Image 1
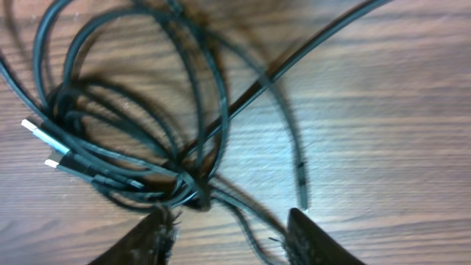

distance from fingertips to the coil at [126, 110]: 3.7 inches
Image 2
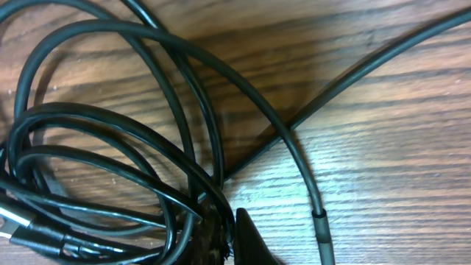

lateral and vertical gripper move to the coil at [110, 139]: Left: 2.2 inches, then up: 0.9 inches
